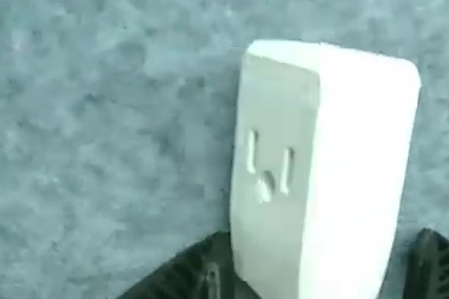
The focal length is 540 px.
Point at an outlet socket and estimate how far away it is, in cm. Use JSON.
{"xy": [326, 165], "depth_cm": 9.5}
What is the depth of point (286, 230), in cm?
10.2
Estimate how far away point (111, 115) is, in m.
0.115
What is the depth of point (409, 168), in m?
0.119
